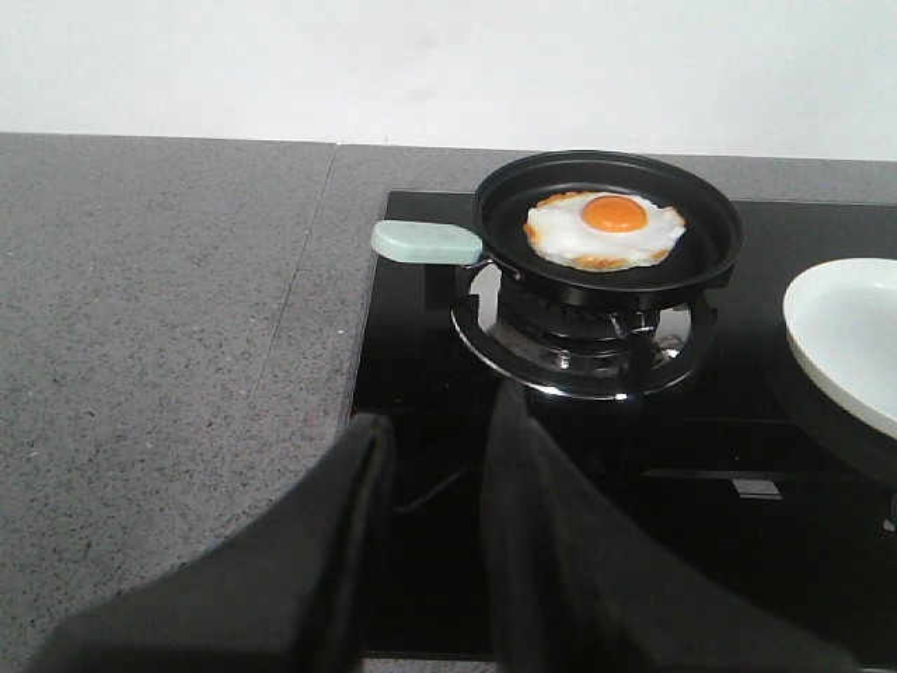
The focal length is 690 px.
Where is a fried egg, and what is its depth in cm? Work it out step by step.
Location: (580, 230)
Opposite edges: (526, 232), (683, 232)
Apparent size = 683 - 526 = 157 px
Real size ≈ 10.0 cm
Distance = focal length × real size / apparent size = 690 × 10.0 / 157 = 43.9 cm
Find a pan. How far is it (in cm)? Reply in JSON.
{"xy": [698, 262], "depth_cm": 41.6}
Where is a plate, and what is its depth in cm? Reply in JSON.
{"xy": [838, 307], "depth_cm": 48.4}
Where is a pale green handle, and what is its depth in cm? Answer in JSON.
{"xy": [402, 241], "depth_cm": 34.4}
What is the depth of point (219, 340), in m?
0.460
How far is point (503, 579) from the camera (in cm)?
10.1
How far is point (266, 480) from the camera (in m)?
0.371
